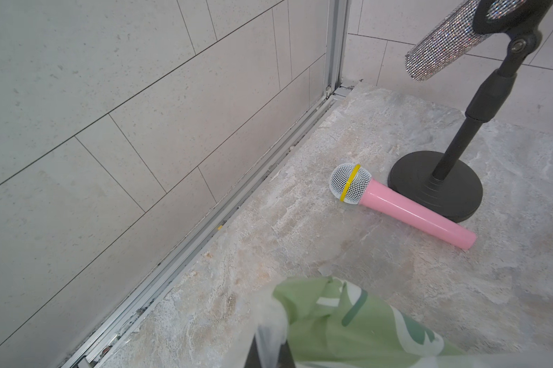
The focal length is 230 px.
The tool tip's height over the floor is 17.6 centimeters.
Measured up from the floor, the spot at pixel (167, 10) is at 21.0 centimeters.
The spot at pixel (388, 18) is 9.3 centimeters above the floor.
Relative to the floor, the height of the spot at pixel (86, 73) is 19.8 centimeters.
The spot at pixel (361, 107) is 0.0 centimeters above the floor.
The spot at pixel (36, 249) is 10.2 centimeters above the floor.
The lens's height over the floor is 28.2 centimeters.
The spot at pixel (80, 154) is 14.8 centimeters above the floor.
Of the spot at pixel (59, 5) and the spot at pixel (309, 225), the spot at pixel (309, 225) is lower.
